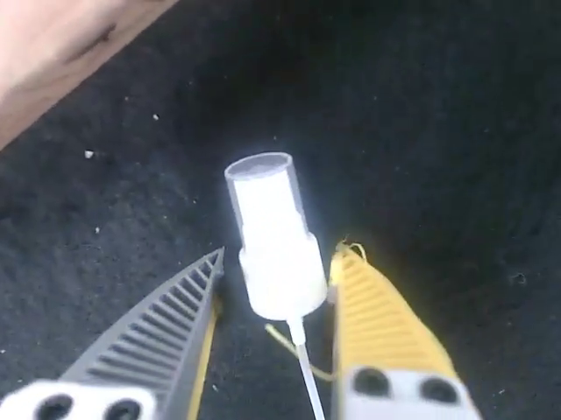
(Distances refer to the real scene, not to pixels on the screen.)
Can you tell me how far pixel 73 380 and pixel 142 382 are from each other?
14 mm

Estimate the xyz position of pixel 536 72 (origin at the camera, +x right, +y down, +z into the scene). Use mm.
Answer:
(72, -36, 108)

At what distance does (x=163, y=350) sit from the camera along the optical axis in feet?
0.293

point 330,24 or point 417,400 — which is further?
point 330,24

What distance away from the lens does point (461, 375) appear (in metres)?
0.151

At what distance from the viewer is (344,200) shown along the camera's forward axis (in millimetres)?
123

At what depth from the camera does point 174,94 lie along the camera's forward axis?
4.37 inches

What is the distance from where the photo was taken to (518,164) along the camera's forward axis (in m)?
0.119

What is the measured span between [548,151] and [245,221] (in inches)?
3.61

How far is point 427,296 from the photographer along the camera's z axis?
137 mm

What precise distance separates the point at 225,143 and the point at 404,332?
0.226 ft

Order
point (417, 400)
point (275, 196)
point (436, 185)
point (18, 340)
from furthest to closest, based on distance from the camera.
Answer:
point (18, 340)
point (436, 185)
point (275, 196)
point (417, 400)

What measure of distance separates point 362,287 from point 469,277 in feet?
0.162

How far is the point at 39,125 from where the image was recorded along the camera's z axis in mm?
114

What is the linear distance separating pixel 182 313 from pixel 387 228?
6.8 cm

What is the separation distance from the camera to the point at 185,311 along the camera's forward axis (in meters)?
0.102

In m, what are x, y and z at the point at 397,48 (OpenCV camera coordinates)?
(0.033, -0.042, 0.106)

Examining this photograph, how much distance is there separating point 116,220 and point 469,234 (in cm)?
11.2

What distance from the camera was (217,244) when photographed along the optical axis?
129 millimetres

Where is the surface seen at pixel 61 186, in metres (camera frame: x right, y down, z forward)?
(-0.064, -0.005, 0.121)

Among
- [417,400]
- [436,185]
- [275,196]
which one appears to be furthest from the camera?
[436,185]

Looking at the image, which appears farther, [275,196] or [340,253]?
[340,253]

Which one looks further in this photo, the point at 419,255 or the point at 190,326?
the point at 419,255
